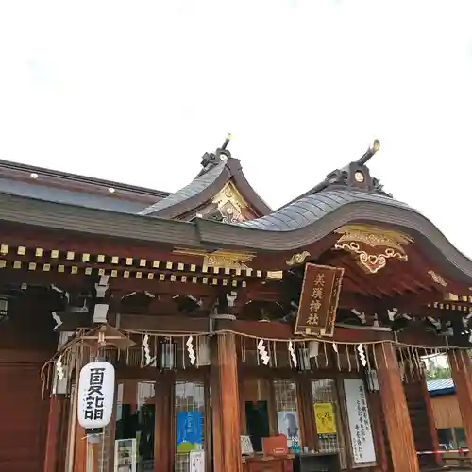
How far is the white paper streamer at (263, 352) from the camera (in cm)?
664.8
